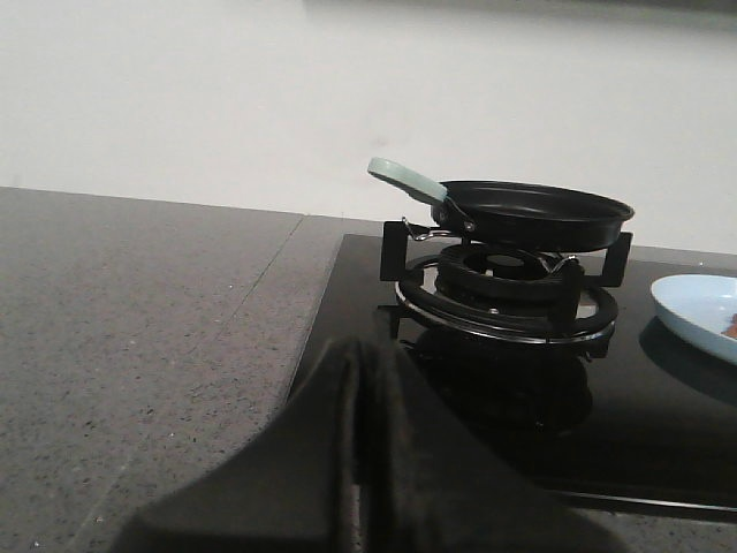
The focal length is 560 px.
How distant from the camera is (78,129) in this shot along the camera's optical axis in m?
0.730

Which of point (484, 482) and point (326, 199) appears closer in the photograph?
point (484, 482)

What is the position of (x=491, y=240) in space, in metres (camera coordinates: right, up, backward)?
(0.086, 0.008, -0.400)

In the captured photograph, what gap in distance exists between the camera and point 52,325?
38.2 centimetres

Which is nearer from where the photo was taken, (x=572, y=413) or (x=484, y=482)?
(x=484, y=482)

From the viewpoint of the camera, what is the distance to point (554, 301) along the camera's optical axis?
1.402 ft

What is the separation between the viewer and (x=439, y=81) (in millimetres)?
694

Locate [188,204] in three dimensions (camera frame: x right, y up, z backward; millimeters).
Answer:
(-242, 62, -757)

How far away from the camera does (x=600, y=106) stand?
69.5cm

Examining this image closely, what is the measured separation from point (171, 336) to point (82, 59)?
490 millimetres

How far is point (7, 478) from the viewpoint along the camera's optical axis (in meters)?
0.240

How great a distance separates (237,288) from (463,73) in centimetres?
39.7

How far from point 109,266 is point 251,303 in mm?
152

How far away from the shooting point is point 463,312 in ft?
1.345

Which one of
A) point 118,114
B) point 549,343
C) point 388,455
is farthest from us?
point 118,114

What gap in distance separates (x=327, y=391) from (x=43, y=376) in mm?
291

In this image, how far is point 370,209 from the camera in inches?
29.48

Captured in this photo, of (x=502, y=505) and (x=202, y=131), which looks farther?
(x=202, y=131)

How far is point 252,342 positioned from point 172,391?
73 mm

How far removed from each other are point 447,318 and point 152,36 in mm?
524

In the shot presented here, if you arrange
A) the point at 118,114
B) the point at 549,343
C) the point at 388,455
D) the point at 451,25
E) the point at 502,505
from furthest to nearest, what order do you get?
1. the point at 118,114
2. the point at 451,25
3. the point at 549,343
4. the point at 388,455
5. the point at 502,505

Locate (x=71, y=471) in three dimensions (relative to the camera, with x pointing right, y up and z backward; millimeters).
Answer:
(-129, -96, -247)

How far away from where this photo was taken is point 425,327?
0.416 metres
